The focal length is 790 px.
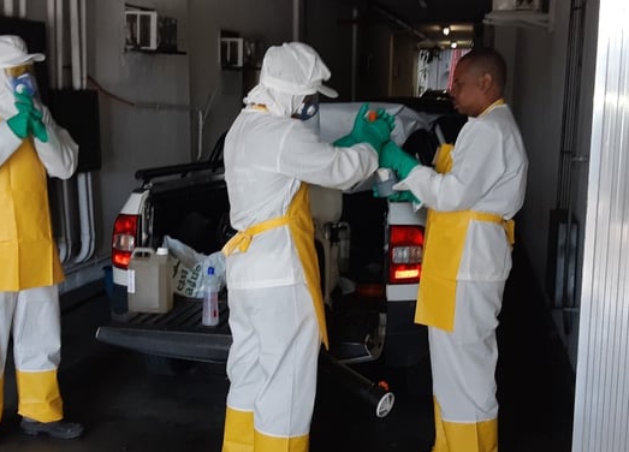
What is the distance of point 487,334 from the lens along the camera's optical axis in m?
3.15

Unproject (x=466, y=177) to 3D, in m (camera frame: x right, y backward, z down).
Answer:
(0.57, -2.97, -0.18)

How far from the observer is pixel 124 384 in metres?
4.49

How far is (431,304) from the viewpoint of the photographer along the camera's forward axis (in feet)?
10.5

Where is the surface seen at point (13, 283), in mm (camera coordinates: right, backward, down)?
(-1313, -3471, 250)

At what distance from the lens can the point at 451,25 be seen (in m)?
20.3

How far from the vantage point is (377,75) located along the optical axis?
17121 mm

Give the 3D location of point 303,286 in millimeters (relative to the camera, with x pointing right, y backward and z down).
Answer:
(-40, -2935, 225)

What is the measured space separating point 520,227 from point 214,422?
19.5 ft

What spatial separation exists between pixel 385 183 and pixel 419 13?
14897 mm

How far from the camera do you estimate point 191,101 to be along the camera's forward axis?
8185mm

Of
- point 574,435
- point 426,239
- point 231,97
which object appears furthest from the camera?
point 231,97

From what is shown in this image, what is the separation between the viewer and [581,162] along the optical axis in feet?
14.7

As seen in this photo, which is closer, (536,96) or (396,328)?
(396,328)

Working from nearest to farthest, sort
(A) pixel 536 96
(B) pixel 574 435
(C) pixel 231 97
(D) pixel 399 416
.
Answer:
(B) pixel 574 435 < (D) pixel 399 416 < (A) pixel 536 96 < (C) pixel 231 97

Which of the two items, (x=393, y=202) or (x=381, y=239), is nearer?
(x=393, y=202)

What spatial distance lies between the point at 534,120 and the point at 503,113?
195 inches

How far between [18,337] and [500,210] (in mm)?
2252

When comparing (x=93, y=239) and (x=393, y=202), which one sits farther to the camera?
(x=93, y=239)

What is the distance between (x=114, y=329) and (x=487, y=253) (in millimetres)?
1703

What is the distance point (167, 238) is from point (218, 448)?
1.10m

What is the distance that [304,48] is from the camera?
9.56 ft

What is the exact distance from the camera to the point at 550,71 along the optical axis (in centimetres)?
631
